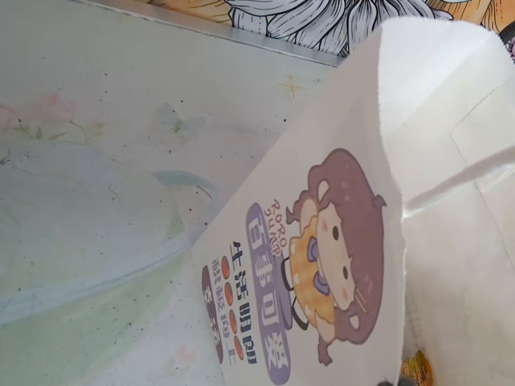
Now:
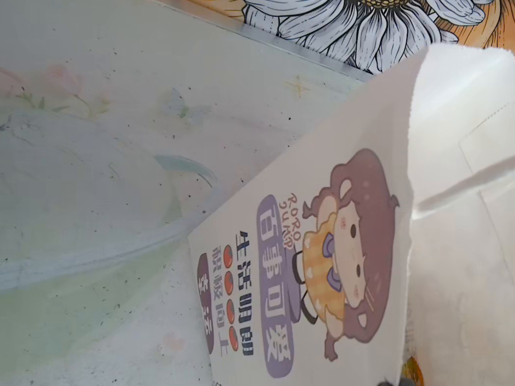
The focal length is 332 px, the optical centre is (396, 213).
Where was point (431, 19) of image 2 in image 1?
[422, 0]
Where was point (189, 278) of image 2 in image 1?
[195, 290]
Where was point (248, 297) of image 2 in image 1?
[246, 306]
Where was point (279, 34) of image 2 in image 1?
[268, 34]
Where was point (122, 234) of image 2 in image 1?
[128, 254]
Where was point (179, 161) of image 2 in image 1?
[177, 176]
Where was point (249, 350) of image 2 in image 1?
[253, 358]
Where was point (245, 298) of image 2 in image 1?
[244, 307]
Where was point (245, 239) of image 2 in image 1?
[238, 249]
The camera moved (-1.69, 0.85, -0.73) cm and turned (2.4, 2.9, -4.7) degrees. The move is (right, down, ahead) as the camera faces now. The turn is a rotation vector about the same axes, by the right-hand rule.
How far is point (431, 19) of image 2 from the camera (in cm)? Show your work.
In image 1: (422, 0)
Lens distortion: small, but non-square pixels can throw off triangulation
Depth by eye ≈ 49.8 cm
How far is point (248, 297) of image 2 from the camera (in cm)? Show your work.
In image 1: (246, 306)
Lens distortion: small, but non-square pixels can throw off triangulation
Depth by eye ≈ 20.2 cm
